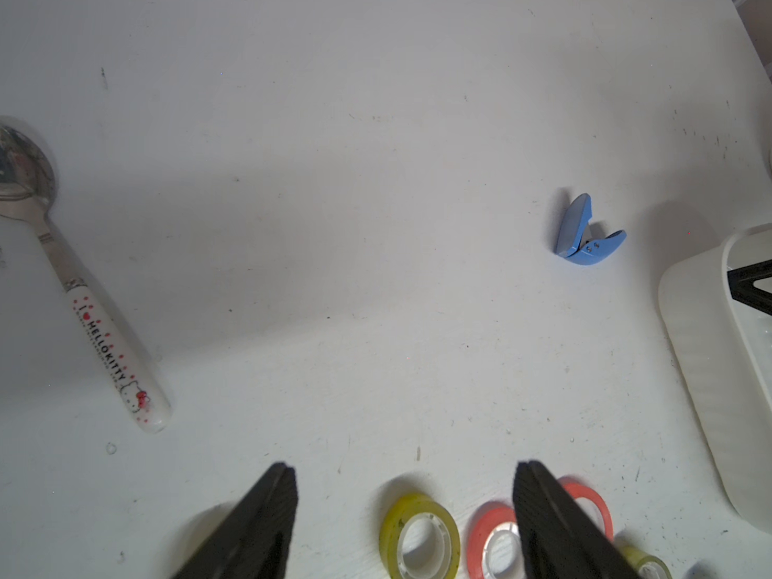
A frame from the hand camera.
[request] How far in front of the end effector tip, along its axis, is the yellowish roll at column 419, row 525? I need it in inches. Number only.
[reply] 2.7
